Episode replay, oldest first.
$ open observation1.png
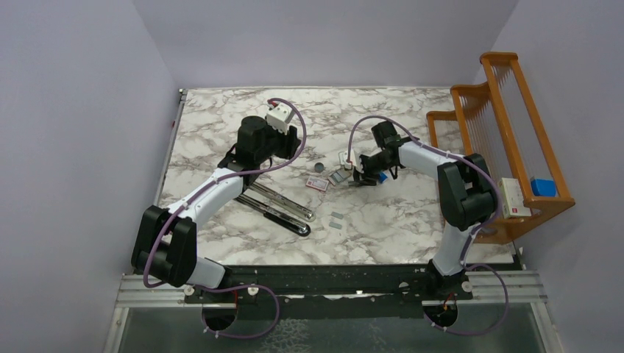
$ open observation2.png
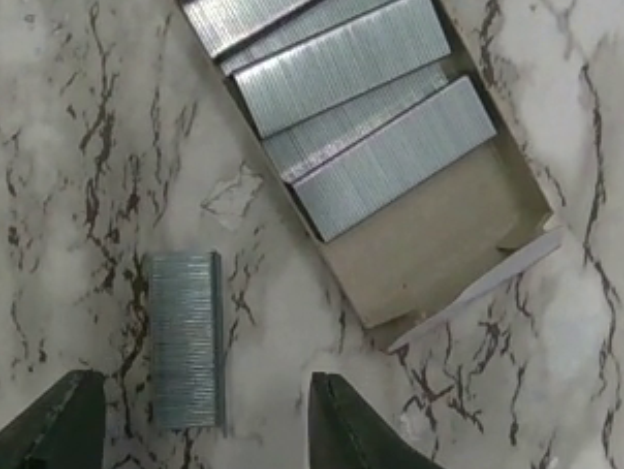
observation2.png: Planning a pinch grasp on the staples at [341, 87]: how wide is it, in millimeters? about 12 millimeters
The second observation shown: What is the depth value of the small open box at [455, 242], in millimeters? about 164 millimeters
